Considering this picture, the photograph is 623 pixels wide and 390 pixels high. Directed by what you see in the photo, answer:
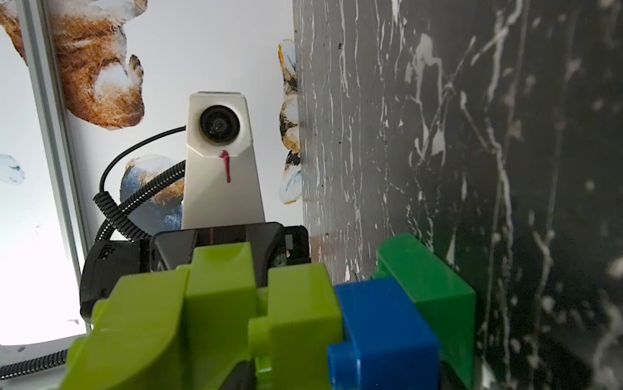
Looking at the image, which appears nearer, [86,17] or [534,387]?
[534,387]

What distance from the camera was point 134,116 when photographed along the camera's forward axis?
0.671 metres

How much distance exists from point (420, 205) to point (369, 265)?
8.3cm

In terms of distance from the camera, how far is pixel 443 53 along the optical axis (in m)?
0.097

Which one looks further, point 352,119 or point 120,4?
point 120,4

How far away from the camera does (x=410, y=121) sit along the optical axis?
12.5 cm

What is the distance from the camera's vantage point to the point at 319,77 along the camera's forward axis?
327 mm

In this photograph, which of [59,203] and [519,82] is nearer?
[519,82]

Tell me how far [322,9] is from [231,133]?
14.9cm

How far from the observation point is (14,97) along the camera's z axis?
63.9 centimetres

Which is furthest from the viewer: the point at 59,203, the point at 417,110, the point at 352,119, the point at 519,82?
the point at 59,203

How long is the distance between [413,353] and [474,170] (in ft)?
0.144

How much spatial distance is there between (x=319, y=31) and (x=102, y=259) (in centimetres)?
23.0

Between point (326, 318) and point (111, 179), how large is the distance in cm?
71.2

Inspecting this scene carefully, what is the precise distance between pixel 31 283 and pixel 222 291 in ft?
2.653

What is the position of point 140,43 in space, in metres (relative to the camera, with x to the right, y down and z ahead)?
(-0.294, -0.247, 0.638)

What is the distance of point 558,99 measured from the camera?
0.191 feet

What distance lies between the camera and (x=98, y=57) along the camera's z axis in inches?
25.15

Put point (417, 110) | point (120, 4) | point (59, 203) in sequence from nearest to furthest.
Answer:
point (417, 110) < point (120, 4) < point (59, 203)

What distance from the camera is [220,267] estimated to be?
11.1 centimetres

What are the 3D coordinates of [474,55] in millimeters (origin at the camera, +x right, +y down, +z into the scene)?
(40, -32, 82)

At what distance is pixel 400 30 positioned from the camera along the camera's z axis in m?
0.128

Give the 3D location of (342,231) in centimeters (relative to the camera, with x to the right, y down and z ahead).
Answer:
(2.5, 2.5, 27.1)
